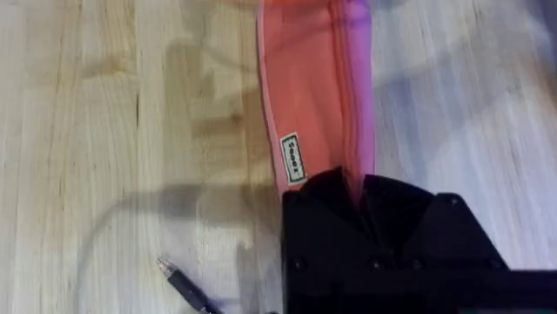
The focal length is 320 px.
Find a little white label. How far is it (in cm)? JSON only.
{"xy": [289, 140], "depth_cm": 22.7}
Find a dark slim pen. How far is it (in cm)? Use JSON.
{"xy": [194, 296], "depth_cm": 24.0}
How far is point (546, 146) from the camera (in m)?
0.305
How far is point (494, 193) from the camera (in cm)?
29.0
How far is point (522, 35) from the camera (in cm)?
32.8
